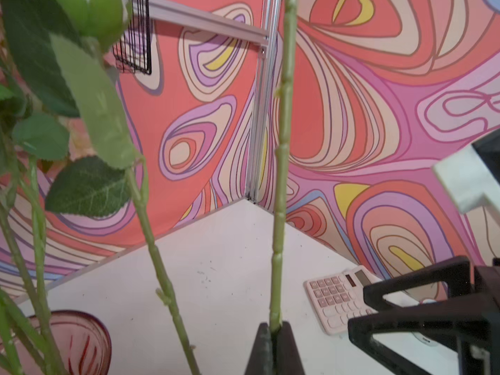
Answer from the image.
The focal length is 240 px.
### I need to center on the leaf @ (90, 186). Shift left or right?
left

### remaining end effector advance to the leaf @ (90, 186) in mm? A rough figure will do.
41 mm

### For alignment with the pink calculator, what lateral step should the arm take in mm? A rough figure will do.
140 mm right

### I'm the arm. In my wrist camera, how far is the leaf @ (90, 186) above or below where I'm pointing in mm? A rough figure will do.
45 mm up

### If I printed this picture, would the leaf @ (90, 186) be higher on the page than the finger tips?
yes

